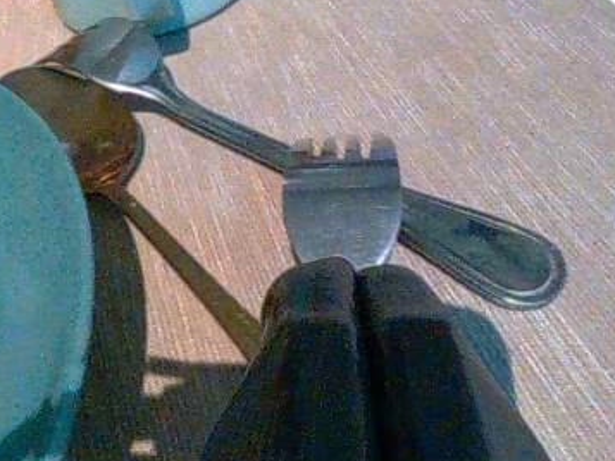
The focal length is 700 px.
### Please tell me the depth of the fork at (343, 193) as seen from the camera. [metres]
0.155 m

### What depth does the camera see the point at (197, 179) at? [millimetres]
190 mm

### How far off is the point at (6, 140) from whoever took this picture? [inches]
6.2 in

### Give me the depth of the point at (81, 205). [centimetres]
13.6 cm

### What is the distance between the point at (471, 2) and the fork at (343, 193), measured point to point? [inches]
4.5 in

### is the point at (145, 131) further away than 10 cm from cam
Yes

